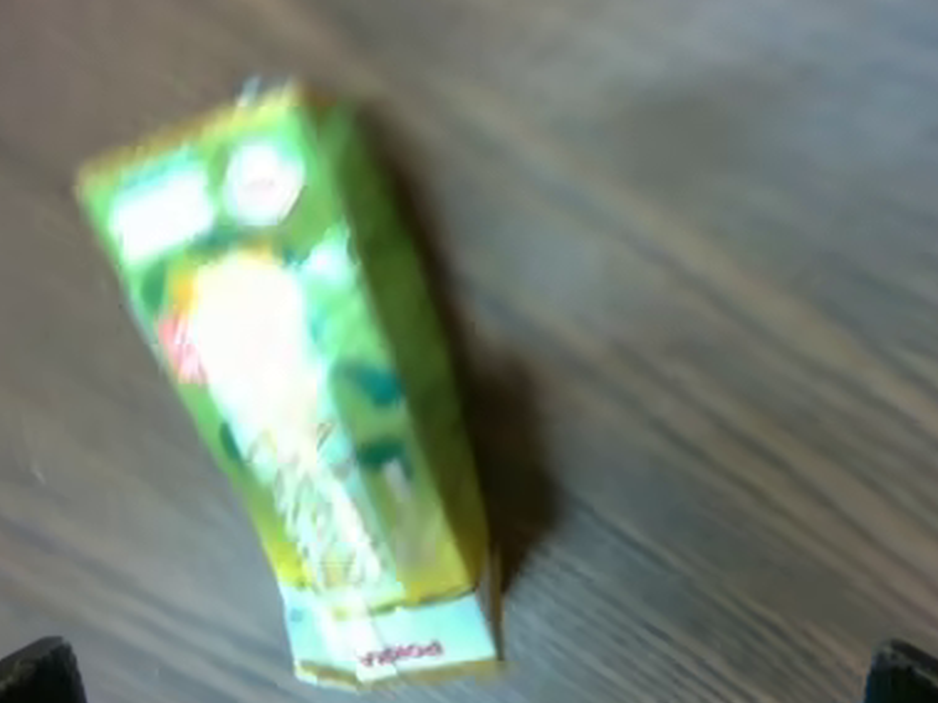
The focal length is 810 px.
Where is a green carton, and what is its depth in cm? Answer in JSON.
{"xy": [305, 419], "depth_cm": 16.5}
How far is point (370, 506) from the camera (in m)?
0.17
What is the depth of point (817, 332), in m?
0.18
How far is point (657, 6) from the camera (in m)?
0.17
